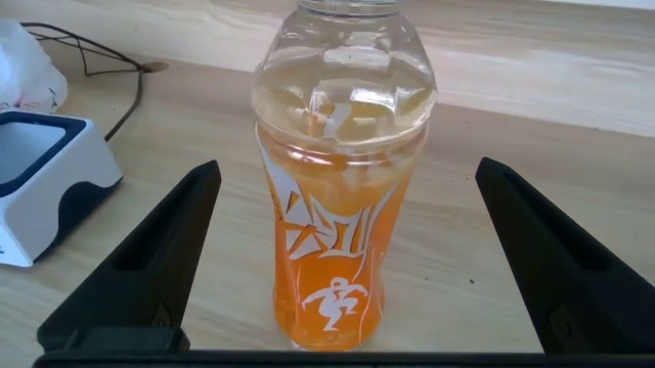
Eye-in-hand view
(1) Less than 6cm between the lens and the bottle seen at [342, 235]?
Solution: nope
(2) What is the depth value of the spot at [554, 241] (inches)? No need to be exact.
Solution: 3
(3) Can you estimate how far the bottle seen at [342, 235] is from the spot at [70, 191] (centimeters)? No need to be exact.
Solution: 26
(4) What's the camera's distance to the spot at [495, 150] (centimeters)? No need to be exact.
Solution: 38
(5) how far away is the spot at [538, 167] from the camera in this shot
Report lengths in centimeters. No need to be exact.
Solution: 35
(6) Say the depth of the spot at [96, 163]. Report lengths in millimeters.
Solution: 297
